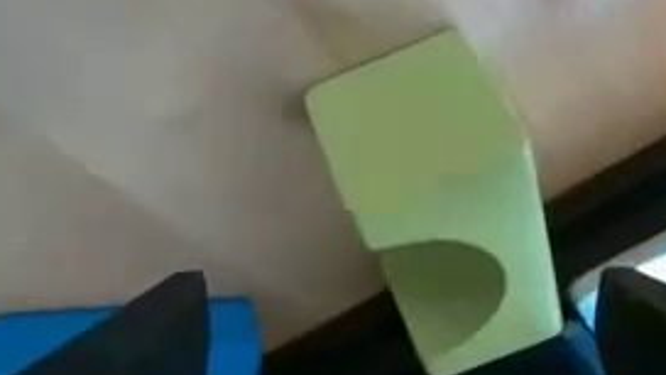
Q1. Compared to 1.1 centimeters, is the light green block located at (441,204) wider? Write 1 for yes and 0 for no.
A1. 1

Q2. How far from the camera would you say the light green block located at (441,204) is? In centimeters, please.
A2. About 11.3 centimeters.

